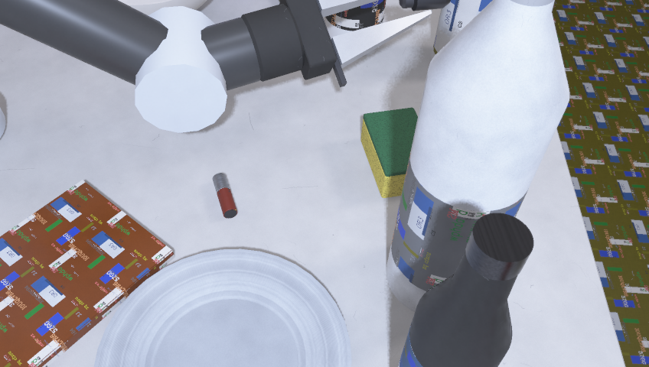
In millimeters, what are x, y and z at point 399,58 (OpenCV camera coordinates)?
(96, -161, 752)

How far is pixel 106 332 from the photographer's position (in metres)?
0.477

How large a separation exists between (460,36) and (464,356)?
0.618 ft

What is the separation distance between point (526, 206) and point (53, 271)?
0.460m

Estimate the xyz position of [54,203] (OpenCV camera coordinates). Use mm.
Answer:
(-263, 20, 569)

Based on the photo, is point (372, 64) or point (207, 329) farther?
point (372, 64)

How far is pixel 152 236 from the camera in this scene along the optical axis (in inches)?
21.55

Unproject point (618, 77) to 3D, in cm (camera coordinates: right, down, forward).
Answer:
(110.3, -39.8, 219.2)

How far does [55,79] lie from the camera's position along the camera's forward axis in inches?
27.72

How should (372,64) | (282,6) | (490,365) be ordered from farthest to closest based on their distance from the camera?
(372,64) → (282,6) → (490,365)

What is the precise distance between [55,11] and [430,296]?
381 millimetres

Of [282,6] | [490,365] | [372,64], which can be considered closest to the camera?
[490,365]

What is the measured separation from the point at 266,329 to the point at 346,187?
0.587 ft

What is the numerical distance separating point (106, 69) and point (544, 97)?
378 millimetres

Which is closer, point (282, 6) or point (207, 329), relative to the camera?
point (207, 329)

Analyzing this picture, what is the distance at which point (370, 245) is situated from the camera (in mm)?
563

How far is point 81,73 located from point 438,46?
0.438 metres

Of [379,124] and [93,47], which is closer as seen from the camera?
[93,47]

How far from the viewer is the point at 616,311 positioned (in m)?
1.552

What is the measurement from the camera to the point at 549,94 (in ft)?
1.102

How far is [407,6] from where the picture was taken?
0.606 meters

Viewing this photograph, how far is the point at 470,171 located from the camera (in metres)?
0.370

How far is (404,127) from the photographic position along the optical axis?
2.006 feet
